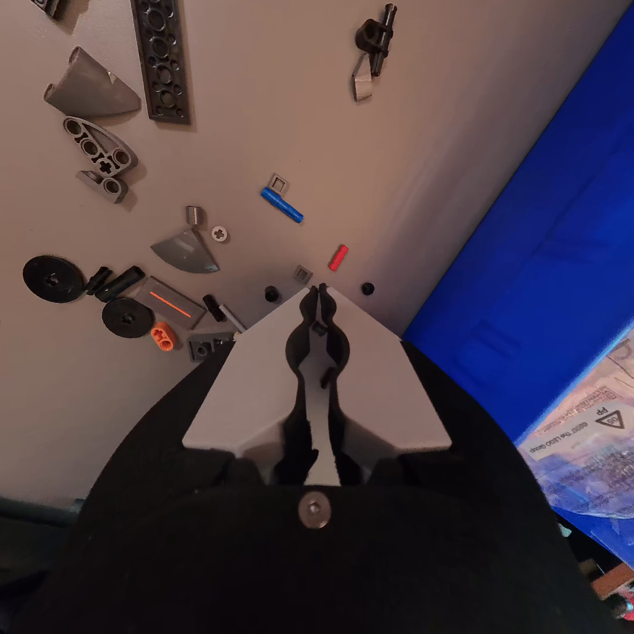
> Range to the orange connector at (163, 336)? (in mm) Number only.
156
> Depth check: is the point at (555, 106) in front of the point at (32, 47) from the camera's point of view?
No
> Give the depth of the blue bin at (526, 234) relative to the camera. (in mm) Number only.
137
